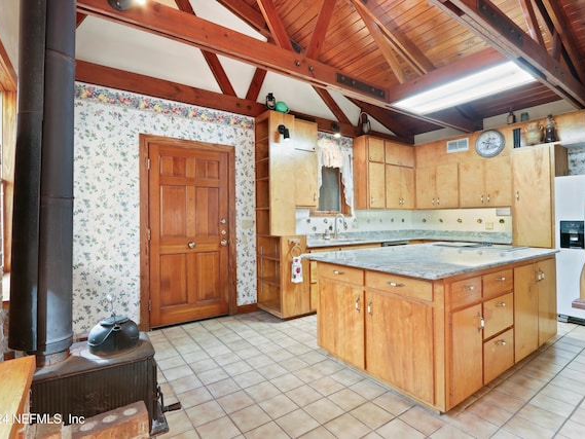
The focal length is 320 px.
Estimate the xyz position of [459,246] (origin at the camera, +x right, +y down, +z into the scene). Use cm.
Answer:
(176, 28, 334)

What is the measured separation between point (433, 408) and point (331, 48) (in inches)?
172

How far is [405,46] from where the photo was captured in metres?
3.86

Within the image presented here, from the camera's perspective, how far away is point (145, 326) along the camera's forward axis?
141 inches

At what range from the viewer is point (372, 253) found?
9.54 ft

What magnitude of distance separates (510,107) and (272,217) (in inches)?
153

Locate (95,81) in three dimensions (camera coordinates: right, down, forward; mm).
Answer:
(-1975, -1381, 3280)

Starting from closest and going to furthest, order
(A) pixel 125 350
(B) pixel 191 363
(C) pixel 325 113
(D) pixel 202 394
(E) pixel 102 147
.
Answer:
(A) pixel 125 350
(D) pixel 202 394
(B) pixel 191 363
(E) pixel 102 147
(C) pixel 325 113

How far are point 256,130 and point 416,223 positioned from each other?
142 inches

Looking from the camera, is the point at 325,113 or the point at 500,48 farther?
the point at 325,113

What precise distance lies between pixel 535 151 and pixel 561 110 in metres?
0.80

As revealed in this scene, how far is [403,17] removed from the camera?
3.67m

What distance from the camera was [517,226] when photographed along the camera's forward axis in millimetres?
4218

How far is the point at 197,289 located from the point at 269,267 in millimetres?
948

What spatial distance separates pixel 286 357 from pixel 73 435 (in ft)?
6.11

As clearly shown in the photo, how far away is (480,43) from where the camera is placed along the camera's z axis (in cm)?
369

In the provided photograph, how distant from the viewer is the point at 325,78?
318 centimetres

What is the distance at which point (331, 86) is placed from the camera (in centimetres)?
330

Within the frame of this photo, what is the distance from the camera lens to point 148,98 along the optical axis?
3600mm

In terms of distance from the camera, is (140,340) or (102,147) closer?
(140,340)

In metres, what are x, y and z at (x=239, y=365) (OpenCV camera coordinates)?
(-0.45, 1.24, 2.74)

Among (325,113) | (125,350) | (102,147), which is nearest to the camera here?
(125,350)

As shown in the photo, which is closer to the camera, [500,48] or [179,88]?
[500,48]
